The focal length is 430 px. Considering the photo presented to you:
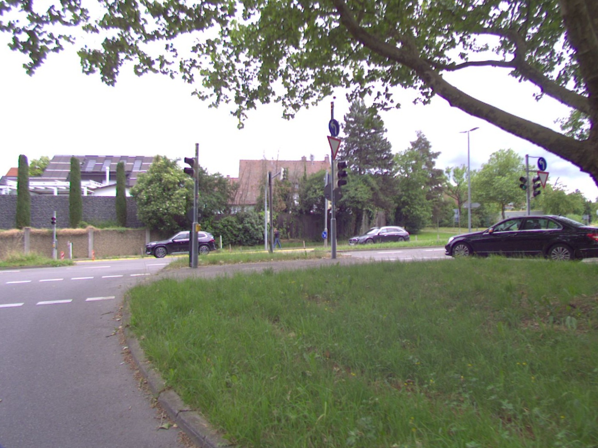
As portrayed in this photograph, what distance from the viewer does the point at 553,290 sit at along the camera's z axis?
594 centimetres

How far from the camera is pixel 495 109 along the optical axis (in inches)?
248

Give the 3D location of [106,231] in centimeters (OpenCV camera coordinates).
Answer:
(-1485, 52, 3358)

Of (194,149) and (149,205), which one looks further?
(149,205)

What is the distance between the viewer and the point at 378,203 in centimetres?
4501

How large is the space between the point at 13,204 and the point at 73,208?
15.3ft

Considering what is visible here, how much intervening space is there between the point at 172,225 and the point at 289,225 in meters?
12.2

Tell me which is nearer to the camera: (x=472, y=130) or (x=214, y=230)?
(x=472, y=130)

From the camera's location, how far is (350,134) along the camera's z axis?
44.0 metres

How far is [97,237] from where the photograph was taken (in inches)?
1309

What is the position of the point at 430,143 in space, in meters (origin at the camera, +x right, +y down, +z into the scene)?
(20.25, -12.01, 64.50)

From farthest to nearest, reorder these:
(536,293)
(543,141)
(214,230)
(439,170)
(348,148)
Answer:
1. (439,170)
2. (348,148)
3. (214,230)
4. (536,293)
5. (543,141)

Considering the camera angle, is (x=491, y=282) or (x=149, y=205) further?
(x=149, y=205)

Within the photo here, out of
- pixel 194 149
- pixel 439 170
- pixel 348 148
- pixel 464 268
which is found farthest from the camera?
pixel 439 170

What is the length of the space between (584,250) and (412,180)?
47.1 meters

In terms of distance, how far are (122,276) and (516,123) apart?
10125mm

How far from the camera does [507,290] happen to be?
610cm

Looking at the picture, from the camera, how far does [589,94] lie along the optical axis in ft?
18.0

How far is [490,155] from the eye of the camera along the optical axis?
71224mm

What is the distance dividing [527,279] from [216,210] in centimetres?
3100

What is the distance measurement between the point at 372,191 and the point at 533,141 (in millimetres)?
37563

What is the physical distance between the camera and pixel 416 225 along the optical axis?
188 feet

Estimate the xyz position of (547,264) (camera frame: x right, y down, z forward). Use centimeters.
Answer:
(536, 85, 904)
